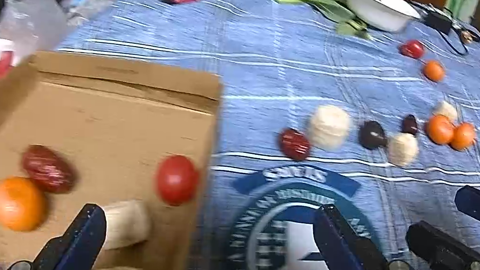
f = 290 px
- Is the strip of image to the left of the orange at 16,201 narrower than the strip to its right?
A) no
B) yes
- B
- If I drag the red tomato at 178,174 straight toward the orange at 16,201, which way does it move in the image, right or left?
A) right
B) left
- B
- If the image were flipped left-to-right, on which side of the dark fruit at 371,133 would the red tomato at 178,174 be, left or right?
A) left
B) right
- B
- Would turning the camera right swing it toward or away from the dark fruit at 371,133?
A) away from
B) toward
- B
